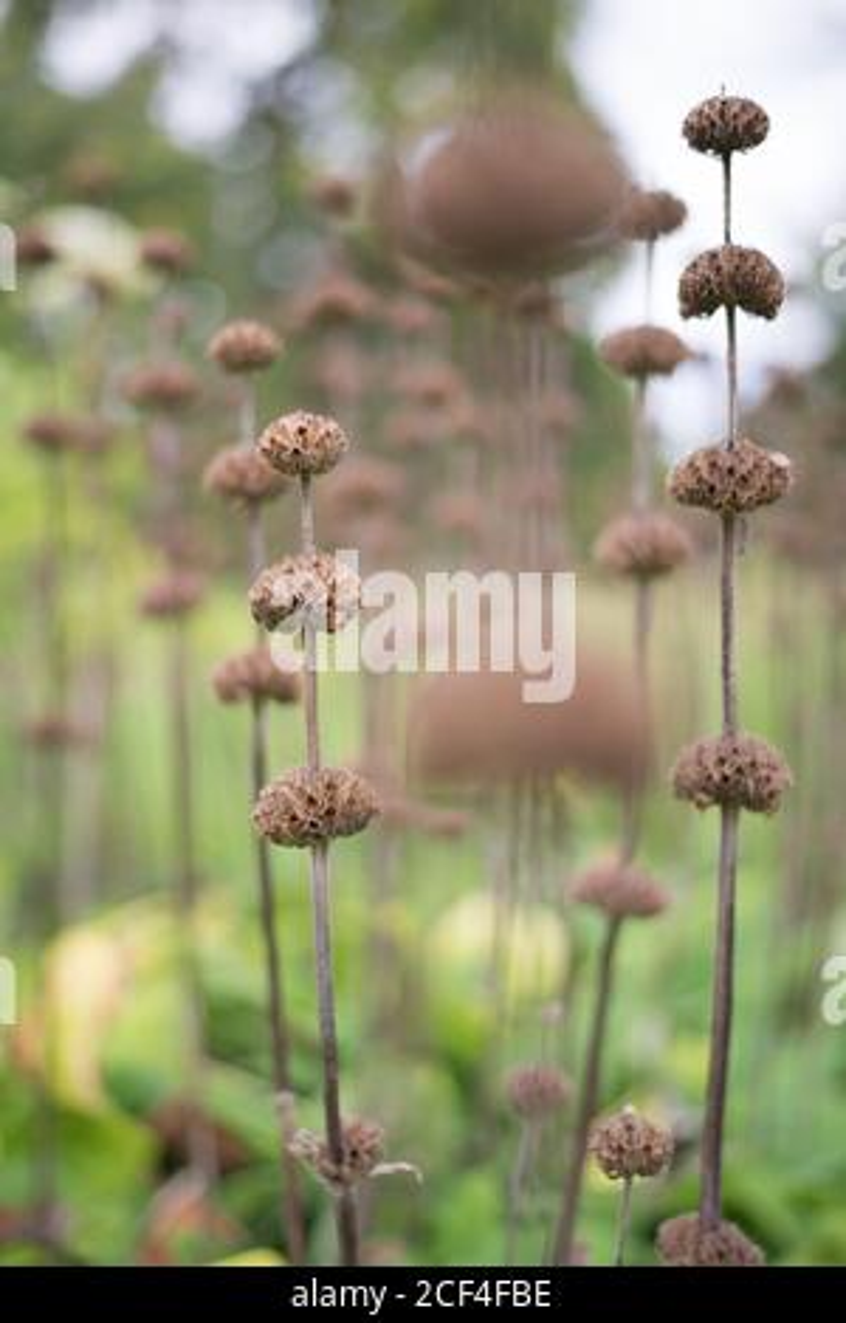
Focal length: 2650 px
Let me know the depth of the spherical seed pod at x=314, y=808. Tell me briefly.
The depth of the spherical seed pod at x=314, y=808 is 86.8 centimetres.
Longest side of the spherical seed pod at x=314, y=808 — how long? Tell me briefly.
Taking its longest dimension, the spherical seed pod at x=314, y=808 measures about 4.0 centimetres.
